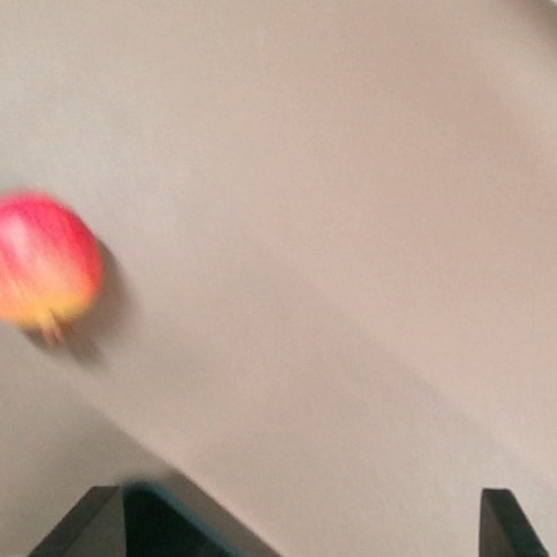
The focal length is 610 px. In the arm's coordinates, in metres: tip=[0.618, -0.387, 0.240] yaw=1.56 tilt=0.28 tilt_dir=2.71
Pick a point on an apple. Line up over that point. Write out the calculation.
Apple: at (30, 255)
Where the gripper would land: (283, 449)
Error right in the image ≈ -0.141 m
Error up in the image ≈ 0.113 m
Image right, in the arm's axes = (cos(yaw), sin(yaw)) = (cos(1.56), sin(1.56)) = (0.011, 1.000)
Image up, in the arm's axes = (-sin(yaw), cos(yaw)) = (-1.000, 0.011)
Move = error right × image right + error up × image up = -0.141 × (0.011, 1.000) + 0.113 × (-1.000, 0.011) = (-0.115, -0.140) m
Goal = tip + move = (0.618, -0.387) + (-0.115, -0.140) = (0.503, -0.527) m
Length of the move = √((-0.115)² + (-0.140)²) = 0.181 m
Lined up before the move (within 0.02 m)? 0.181 ≥ 0.02, so no
